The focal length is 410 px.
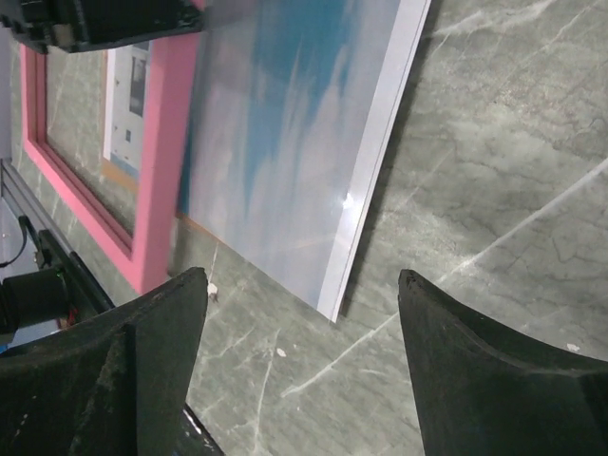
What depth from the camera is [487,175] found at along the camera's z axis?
6.53 inches

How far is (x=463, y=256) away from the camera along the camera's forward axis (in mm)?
179

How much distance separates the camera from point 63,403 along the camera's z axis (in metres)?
0.07

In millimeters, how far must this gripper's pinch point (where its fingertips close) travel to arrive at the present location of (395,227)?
70

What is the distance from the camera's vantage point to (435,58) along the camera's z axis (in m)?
0.17

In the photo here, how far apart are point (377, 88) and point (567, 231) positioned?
0.10m

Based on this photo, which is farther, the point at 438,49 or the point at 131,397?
the point at 438,49

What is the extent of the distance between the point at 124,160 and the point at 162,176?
0.337ft

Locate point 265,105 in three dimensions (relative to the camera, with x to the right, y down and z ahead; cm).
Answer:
(-2.2, -7.2, 24.2)

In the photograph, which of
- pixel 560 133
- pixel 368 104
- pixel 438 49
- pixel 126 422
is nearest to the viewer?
pixel 126 422

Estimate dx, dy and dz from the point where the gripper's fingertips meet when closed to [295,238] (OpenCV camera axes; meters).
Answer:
(-0.004, -0.012, 0.094)

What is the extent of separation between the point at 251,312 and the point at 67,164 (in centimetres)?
33.1

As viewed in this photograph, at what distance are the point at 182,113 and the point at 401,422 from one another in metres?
0.23

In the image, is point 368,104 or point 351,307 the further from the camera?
point 351,307

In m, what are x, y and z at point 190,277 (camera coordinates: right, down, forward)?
(-0.036, 0.016, 0.131)

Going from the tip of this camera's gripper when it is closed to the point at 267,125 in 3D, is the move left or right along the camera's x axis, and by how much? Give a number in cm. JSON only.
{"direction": "left", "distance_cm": 2.1}

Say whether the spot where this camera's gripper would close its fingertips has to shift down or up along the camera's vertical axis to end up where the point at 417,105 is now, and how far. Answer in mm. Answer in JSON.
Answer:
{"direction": "up", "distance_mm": 73}

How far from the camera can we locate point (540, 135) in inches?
5.95

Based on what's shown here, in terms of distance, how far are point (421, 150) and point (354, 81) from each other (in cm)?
4.8

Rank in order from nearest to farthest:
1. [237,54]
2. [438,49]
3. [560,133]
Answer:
[560,133] < [438,49] < [237,54]

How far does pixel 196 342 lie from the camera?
0.14 metres

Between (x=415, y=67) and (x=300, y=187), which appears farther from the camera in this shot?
(x=300, y=187)

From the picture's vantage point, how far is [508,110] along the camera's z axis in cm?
15.6

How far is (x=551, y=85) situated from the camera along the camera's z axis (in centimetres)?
14.6

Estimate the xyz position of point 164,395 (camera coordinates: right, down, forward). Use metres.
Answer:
(-0.036, 0.044, 0.109)

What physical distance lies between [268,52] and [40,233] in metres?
0.47

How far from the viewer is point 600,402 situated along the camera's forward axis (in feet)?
0.15
